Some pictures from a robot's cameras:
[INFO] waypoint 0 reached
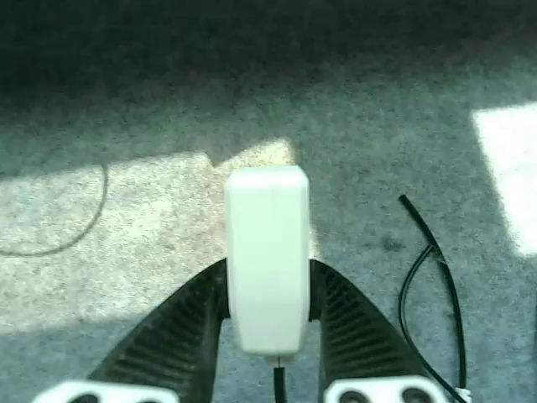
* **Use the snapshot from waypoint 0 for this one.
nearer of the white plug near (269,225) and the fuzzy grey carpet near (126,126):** The white plug
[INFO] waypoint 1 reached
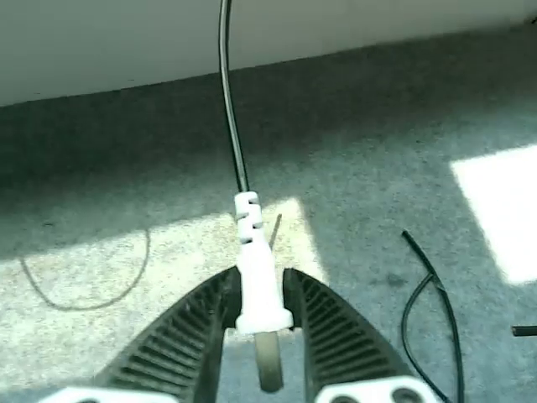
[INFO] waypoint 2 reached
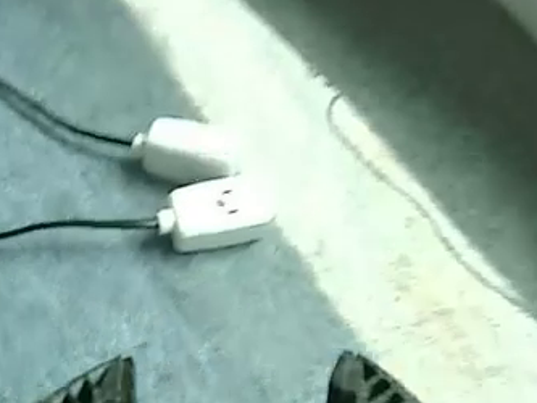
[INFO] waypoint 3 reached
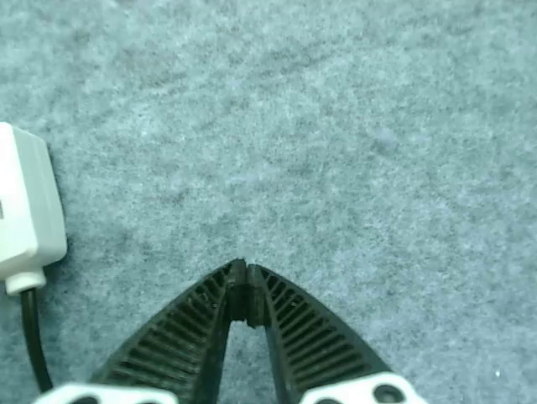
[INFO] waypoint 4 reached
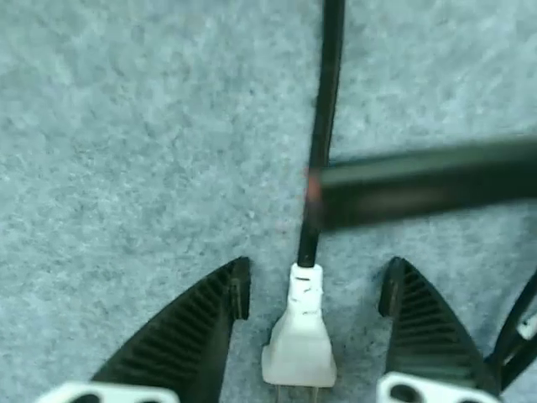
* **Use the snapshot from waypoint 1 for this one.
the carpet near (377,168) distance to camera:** 33.1 cm
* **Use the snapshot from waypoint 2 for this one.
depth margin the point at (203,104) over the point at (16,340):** 7.6 cm
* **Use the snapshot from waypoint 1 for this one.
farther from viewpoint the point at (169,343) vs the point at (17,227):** The point at (17,227)
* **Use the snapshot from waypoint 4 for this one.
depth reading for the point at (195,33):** 11.2 cm
